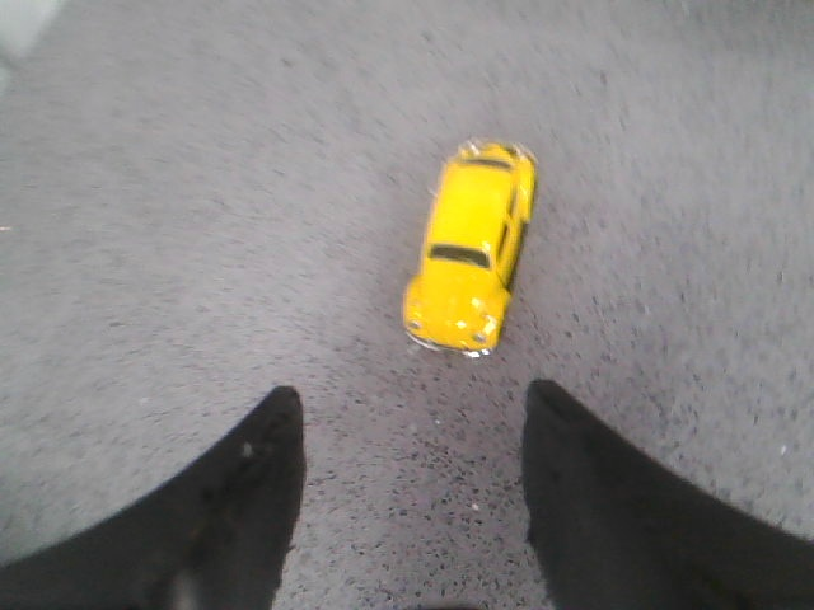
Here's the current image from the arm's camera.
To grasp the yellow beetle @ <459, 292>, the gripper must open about 1.8 inches.
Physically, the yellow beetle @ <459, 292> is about 4.1 inches in length.
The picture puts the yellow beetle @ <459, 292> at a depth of 11.3 inches.
